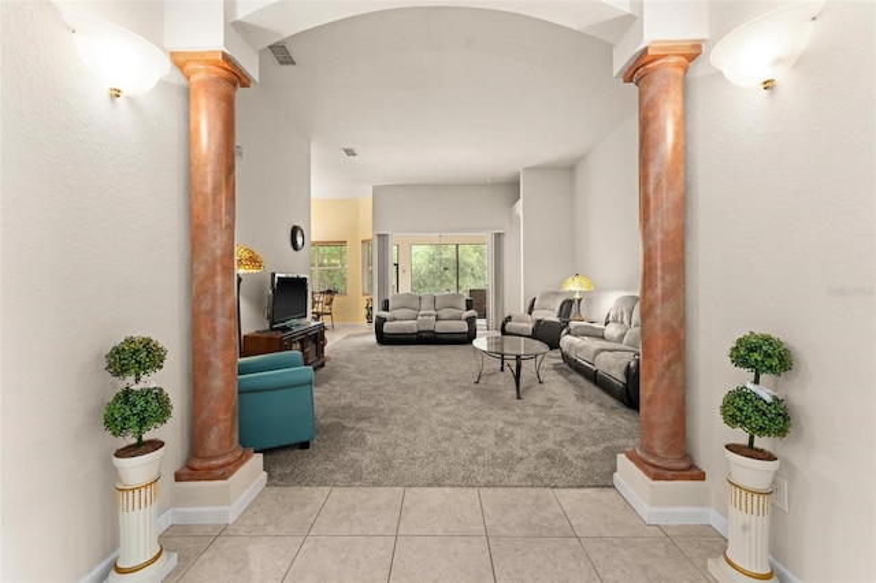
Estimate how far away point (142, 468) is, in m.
1.494
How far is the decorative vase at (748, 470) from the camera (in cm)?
145.9
